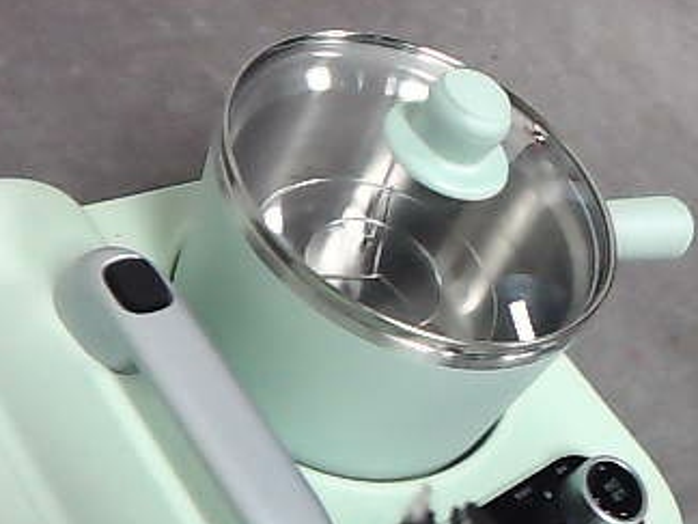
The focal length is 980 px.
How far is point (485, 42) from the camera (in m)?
0.72
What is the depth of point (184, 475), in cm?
30.9
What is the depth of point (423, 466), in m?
0.39
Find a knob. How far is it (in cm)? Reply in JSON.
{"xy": [604, 497], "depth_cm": 39.8}
